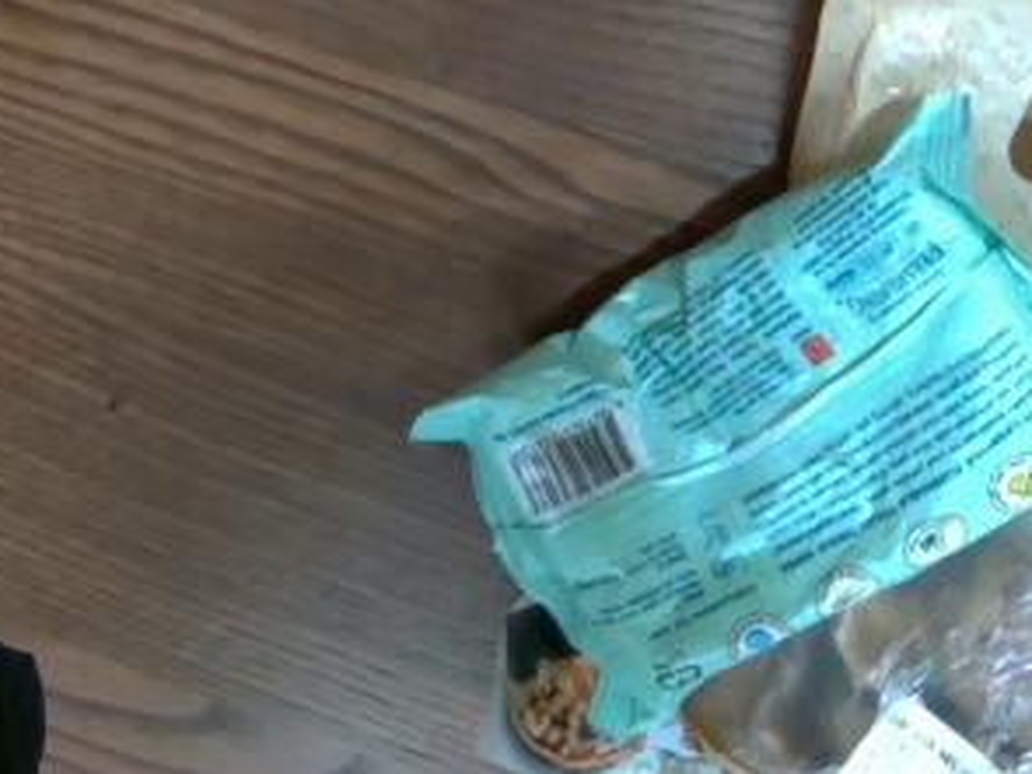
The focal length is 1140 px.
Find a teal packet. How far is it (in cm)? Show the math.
Position in the image: (837, 390)
Edge pixels: (525, 588), (1031, 269)
Size in the image = √((1031 − 525)² + (588 − 269)²) = 598 px
Real size ≈ 11.4 cm
Depth = focal length × real size ÷ size in the image = 1140 × 11.4 ÷ 598 = 21.7 cm
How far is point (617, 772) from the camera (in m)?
0.245
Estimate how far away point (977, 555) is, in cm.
22.0
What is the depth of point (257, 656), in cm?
28.3
